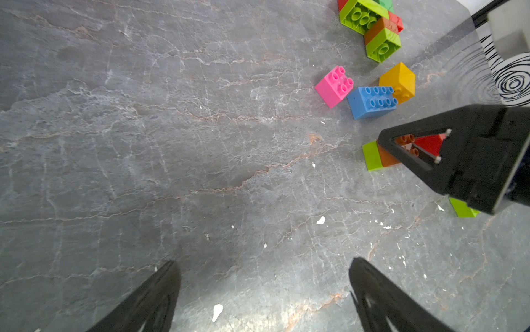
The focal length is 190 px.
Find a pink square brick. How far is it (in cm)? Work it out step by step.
Pixel: (334, 88)
Opposite edges: (322, 98), (346, 77)
Apparent size = sqrt((346 - 322)^2 + (98 - 77)^2) = 32 px
Actual size ≈ 3.7 cm
Depth = focal length * actual size / apparent size = 190 * 3.7 / 32 = 22.0 cm
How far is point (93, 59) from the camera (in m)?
0.14
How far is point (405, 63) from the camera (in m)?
0.33
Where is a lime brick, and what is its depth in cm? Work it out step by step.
Pixel: (370, 150)
Opposite edges: (368, 143), (375, 169)
Apparent size = sqrt((375 - 368)^2 + (169 - 143)^2) = 27 px
Actual size ≈ 3.1 cm
Depth = focal length * actual size / apparent size = 190 * 3.1 / 27 = 21.8 cm
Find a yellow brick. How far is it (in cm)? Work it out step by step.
Pixel: (400, 78)
Opposite edges: (388, 71), (414, 96)
Apparent size = sqrt((414 - 388)^2 + (96 - 71)^2) = 36 px
Actual size ≈ 4.8 cm
Depth = focal length * actual size / apparent size = 190 * 4.8 / 36 = 25.3 cm
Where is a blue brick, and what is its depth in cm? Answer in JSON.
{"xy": [372, 101], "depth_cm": 22.9}
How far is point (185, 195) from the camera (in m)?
0.14
